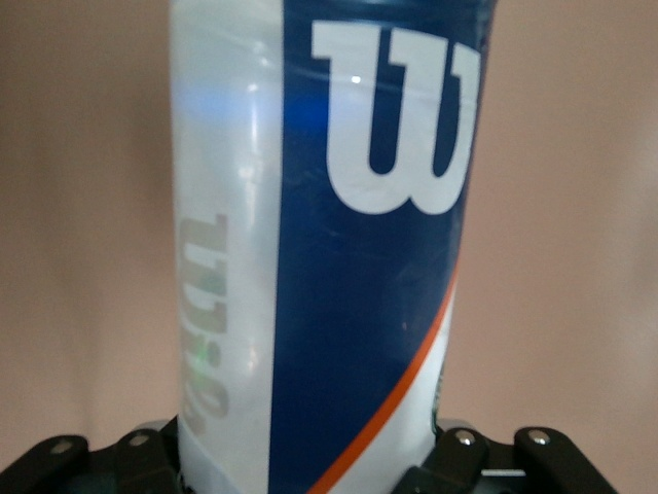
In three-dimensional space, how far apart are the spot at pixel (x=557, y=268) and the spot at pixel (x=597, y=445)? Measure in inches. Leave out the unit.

5.7

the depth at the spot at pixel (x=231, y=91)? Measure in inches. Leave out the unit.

3.2

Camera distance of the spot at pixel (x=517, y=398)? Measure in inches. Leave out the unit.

11.6

